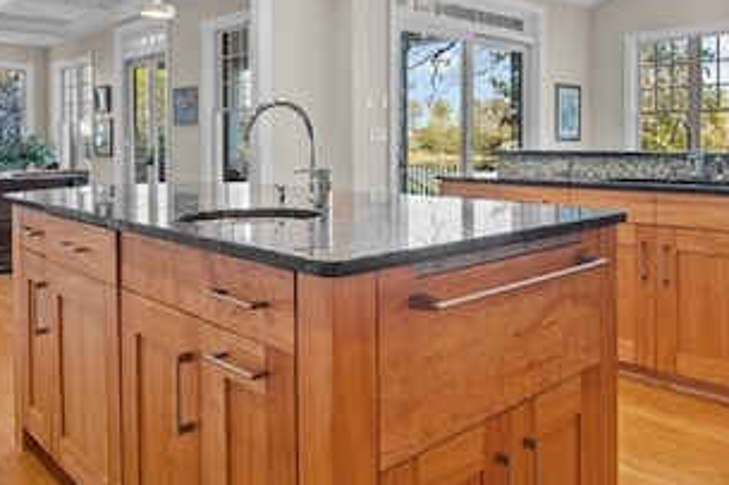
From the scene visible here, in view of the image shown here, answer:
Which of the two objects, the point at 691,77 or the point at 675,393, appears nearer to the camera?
the point at 675,393

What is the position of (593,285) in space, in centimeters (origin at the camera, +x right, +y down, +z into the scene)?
(58, 10, 172)

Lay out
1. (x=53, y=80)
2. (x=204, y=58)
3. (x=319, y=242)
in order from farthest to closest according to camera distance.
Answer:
(x=53, y=80)
(x=204, y=58)
(x=319, y=242)

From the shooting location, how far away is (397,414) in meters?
1.27

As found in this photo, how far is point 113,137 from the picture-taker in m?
8.89

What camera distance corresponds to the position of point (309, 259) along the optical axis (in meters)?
1.16

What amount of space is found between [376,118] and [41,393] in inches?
148

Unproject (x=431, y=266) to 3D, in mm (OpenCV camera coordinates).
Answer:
(131, 40, 1319)

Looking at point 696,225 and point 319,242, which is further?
point 696,225

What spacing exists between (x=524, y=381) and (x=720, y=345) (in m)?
1.65

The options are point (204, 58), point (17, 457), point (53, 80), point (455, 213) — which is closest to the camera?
point (455, 213)

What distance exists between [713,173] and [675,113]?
5.26 m

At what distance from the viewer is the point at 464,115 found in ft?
22.4

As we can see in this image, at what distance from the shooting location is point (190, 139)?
739cm

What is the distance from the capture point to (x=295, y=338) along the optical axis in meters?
1.22

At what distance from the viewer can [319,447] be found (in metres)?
1.20

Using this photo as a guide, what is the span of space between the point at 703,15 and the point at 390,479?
26.1ft

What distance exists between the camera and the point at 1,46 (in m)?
10.6

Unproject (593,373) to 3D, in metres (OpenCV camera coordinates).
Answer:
(0.58, 0.32, 1.74)

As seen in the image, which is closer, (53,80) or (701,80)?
(701,80)

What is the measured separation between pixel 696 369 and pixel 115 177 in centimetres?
768

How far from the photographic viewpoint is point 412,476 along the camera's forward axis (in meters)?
1.31

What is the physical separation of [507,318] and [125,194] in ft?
5.08
